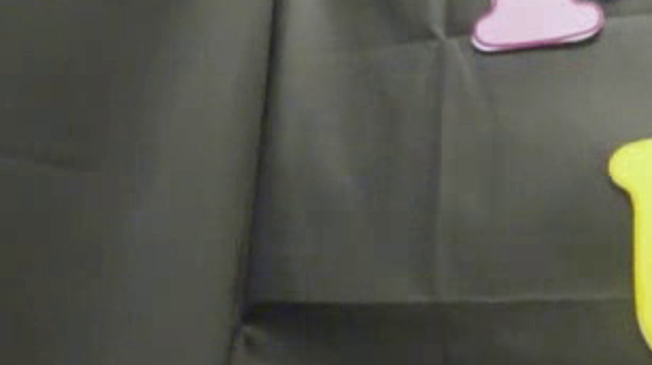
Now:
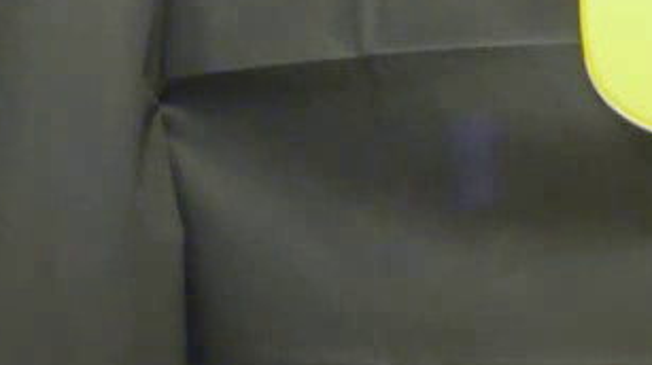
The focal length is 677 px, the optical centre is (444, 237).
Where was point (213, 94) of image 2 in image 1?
[294, 319]
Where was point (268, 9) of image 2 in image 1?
[350, 240]
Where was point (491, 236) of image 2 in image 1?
out of view
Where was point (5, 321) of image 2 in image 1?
out of view
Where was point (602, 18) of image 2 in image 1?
out of view
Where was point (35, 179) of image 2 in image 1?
out of view
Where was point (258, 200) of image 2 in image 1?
out of view
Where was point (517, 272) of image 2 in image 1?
out of view
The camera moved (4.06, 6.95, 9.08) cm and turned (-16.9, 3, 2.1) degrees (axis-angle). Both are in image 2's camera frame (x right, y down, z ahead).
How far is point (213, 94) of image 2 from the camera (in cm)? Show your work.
In image 1: (294, 319)
Lens distortion: too large to triangulate
Depth by eye ≈ 83.8 cm
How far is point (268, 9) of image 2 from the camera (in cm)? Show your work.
In image 1: (350, 240)
Lens distortion: too large to triangulate
Depth by eye ≈ 80.1 cm
